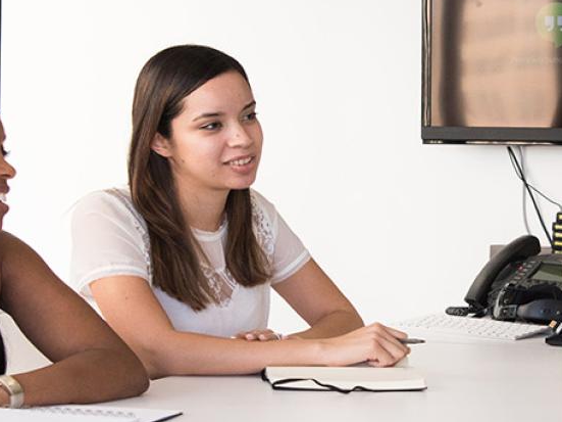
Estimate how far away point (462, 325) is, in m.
2.744
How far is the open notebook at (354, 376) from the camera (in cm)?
197.7
